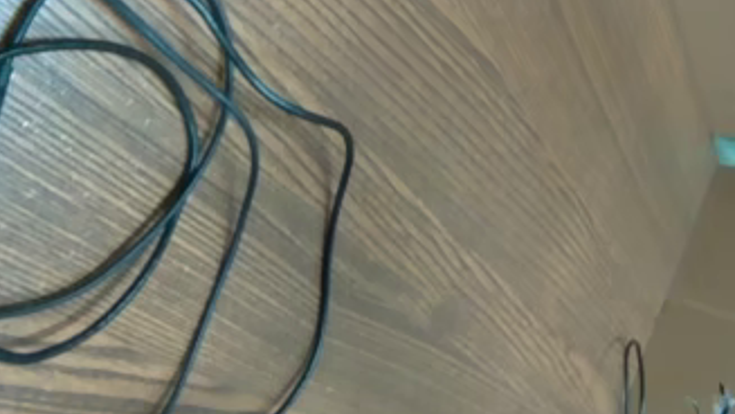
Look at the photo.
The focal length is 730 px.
Q1. Please determine how far apart the point at (55, 392) and the point at (574, 163) are. Use centimeters.
A1. 50.4 cm

Q2. What is the true 3D distance from the point at (441, 30) to the point at (520, 172) (centimeters)?
A2. 17.1 cm

Q3. How much distance separates the camera from the point at (441, 30) (centimeters)?
A3. 48.2 cm

